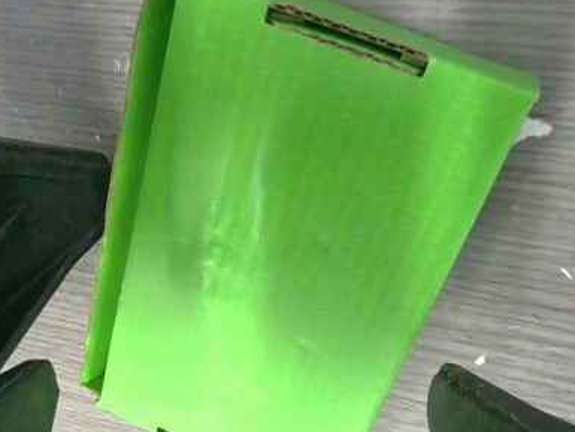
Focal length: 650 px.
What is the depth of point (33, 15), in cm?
18.0
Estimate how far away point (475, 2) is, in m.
0.142
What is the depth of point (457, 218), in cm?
13.8
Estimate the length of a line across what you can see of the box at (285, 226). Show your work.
Real size ≈ 8.4 cm
Endpoints: (120, 146), (434, 299)
Apparent size = √((434 − 120)² + (299 − 146)²) = 349 px
